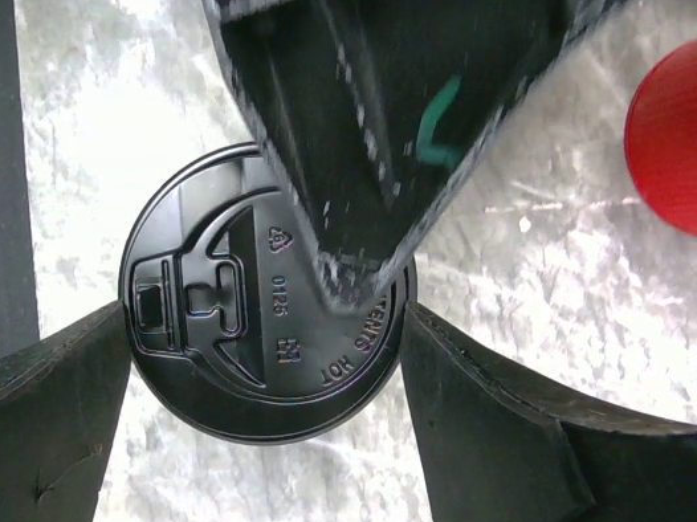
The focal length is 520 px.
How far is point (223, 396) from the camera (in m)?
0.143
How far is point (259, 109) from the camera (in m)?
0.111
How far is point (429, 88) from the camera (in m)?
0.102
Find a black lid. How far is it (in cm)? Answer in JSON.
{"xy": [239, 346], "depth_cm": 14.4}
